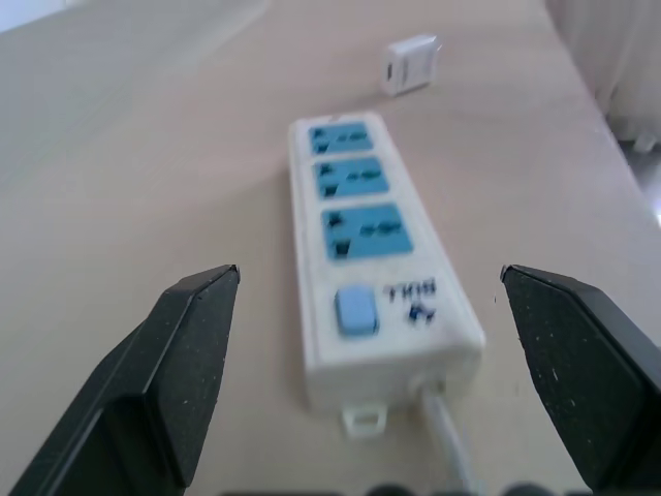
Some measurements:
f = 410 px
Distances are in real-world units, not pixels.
how far apart the spot at pixel (x=336, y=262) and the spot at pixel (x=277, y=402)

5.3 centimeters

camera to the spot at pixel (x=75, y=407) distance pls

5.7 centimeters

How far off is the strip from whoever took this picture?

15.7 centimeters

Give a pixel on the charger, and its distance along the optical axis in cm.

(x=410, y=64), 29.6 centimeters

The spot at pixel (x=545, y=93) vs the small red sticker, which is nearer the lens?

no small red sticker visible

